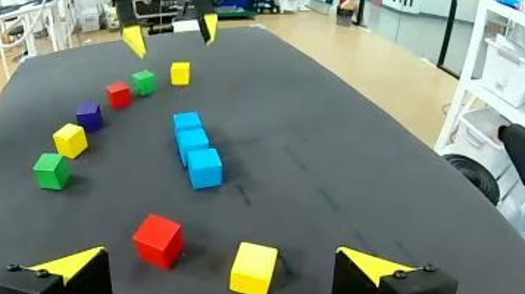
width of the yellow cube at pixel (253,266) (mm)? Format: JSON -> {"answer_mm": 29}
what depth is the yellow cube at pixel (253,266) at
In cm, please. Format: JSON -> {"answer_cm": 21.7}
